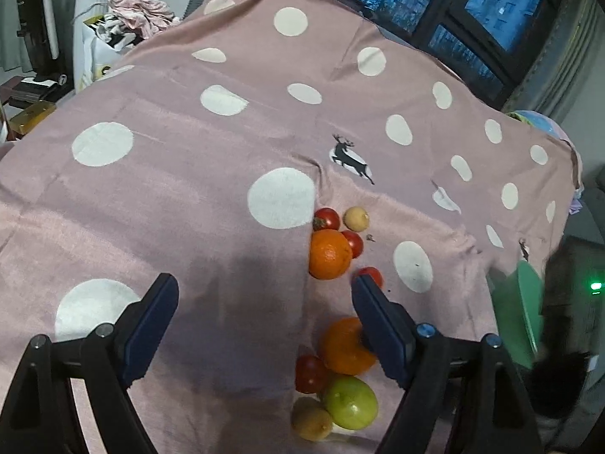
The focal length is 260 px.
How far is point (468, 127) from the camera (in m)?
0.479
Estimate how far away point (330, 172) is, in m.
0.268
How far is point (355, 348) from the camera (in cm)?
14.6
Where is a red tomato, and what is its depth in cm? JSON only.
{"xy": [310, 369], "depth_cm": 14.4}
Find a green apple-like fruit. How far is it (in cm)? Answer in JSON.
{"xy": [348, 398], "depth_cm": 12.8}
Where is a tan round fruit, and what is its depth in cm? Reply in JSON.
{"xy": [355, 217], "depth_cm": 26.0}
